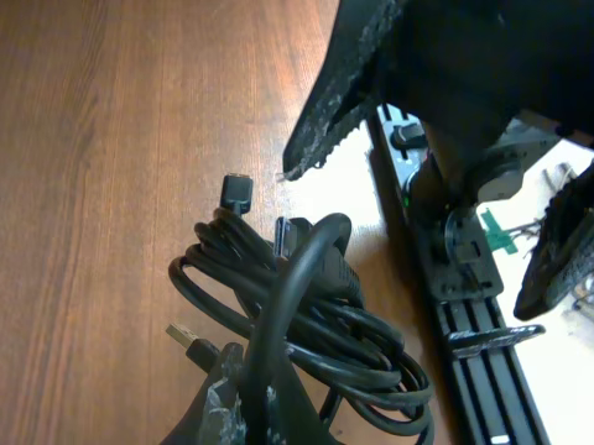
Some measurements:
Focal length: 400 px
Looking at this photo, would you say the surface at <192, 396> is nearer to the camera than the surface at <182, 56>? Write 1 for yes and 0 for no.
1
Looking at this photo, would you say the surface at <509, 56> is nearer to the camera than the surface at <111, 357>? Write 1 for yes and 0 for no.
1
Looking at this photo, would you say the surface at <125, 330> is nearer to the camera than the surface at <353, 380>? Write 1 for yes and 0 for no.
0
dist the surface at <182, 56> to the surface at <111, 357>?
0.368 metres
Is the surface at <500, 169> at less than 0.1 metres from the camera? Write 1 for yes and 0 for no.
0
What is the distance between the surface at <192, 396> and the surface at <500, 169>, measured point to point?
0.292 metres
